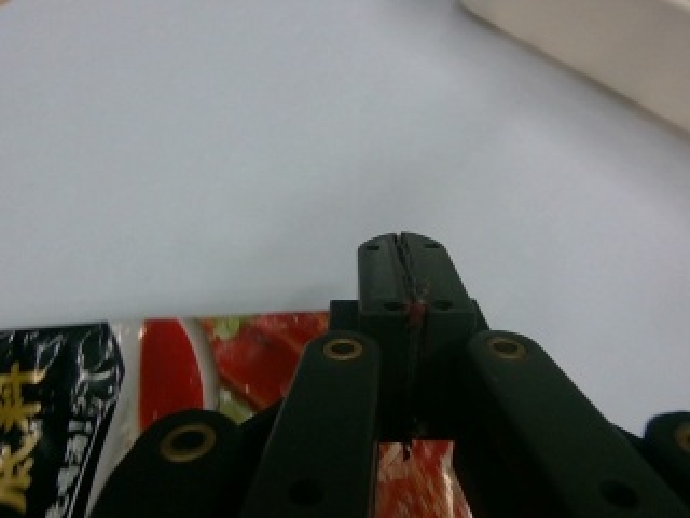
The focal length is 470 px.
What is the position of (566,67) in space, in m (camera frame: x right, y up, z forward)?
(0.103, 0.089, 0.216)

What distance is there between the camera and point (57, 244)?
0.18 m

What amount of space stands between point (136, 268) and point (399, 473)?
0.12 metres

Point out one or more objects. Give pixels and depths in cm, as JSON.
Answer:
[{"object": "packet", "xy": [221, 361], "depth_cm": 12.5}]

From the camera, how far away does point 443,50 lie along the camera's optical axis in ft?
0.73

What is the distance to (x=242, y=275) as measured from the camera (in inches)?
6.71

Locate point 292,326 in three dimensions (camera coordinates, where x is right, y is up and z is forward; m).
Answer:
(-0.015, -0.019, 0.131)

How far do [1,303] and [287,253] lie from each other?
0.336ft

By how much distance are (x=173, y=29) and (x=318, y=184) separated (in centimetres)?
12.0

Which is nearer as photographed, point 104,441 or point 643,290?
point 104,441

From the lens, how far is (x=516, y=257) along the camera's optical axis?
0.17 metres

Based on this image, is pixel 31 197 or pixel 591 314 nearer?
pixel 591 314

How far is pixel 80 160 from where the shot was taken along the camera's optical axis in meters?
0.20

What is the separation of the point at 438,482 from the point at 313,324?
0.05 metres

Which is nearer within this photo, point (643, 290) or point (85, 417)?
point (85, 417)

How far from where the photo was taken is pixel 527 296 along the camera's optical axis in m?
0.17

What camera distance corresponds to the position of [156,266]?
0.567ft

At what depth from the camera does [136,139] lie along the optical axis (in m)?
0.20
